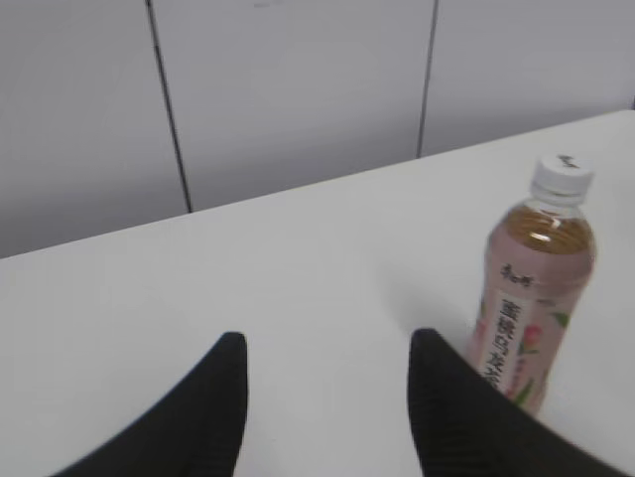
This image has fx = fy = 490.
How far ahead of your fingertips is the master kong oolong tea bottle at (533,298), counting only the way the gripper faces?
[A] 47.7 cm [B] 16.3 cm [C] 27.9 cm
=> [B] 16.3 cm
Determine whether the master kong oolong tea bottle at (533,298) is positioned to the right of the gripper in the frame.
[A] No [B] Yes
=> [B] Yes
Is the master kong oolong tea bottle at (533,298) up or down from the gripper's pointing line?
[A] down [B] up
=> [A] down
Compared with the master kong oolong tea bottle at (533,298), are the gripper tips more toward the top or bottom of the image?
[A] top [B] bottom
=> [B] bottom
